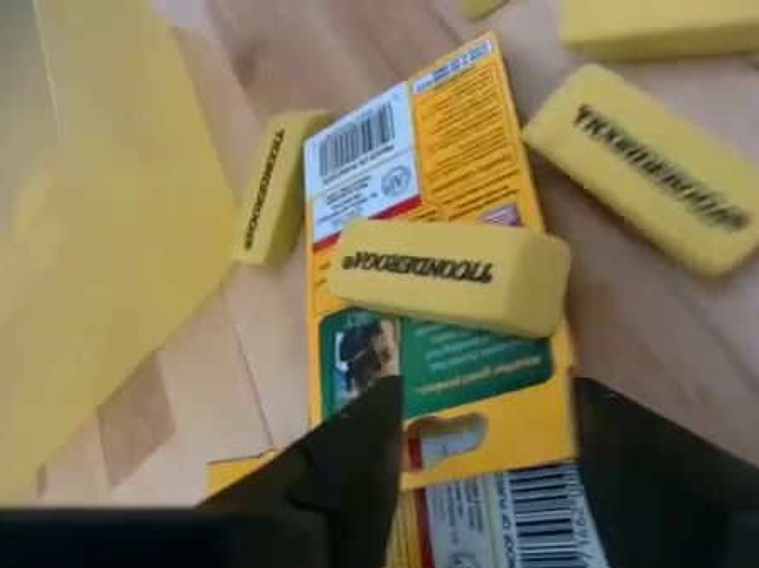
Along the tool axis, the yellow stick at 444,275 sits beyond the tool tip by 2.1 centimeters.
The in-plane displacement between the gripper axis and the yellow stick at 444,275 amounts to 0.9 centimeters left and 1.9 centimeters up.
